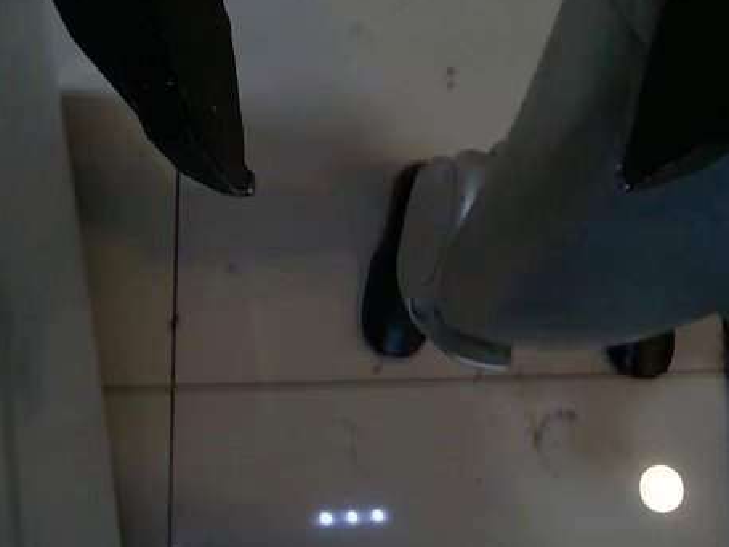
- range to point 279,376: 60.8 cm
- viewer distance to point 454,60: 60.6 cm
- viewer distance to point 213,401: 59.2 cm
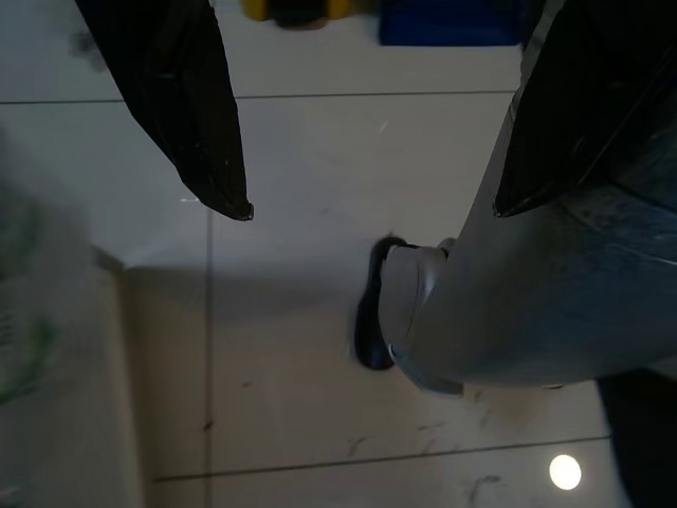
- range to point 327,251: 60.4 cm
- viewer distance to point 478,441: 58.7 cm
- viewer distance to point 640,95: 6.5 cm
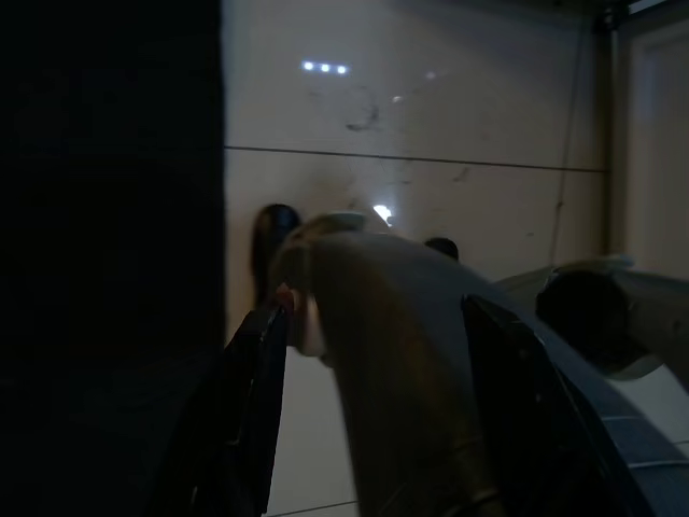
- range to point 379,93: 59.9 cm
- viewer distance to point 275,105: 55.6 cm
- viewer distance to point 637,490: 6.2 cm
